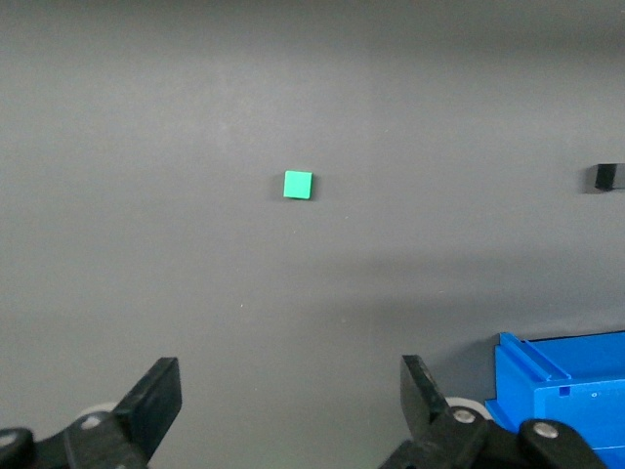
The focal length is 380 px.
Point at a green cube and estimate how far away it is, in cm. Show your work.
Location: (298, 185)
Opposite edges: (283, 184), (312, 186)
Size in pixels = sqrt((312 - 283)^2 + (186 - 184)^2) = 29 px
True size ≈ 4.1 cm
Depth = focal length * true size / size in pixels = 380 * 4.1 / 29 = 53.7 cm
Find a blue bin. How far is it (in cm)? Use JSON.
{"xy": [562, 392], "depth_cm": 45.1}
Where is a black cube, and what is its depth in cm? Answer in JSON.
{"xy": [607, 177], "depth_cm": 52.6}
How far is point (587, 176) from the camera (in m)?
0.54
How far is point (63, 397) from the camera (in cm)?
62.1
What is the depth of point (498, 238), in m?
0.56
